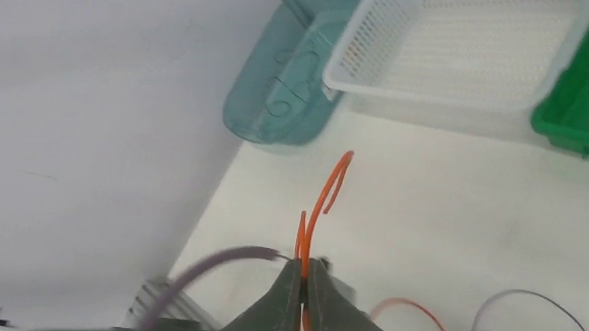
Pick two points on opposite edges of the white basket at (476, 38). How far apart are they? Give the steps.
Physical size: about 35.2 cm
Edges: (340, 39), (581, 39)
Apparent size = 581 - 340 = 241 px
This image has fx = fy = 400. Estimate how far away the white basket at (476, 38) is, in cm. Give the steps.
Distance = focal length * physical size / apparent size = 400 * 35.2 / 241 = 58.4 cm
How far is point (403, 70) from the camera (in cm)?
70.6
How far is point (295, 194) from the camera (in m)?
0.743
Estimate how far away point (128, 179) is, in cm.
81.3
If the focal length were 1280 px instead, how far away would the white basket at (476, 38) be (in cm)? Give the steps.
Distance = focal length * physical size / apparent size = 1280 * 35.2 / 241 = 187.0 cm
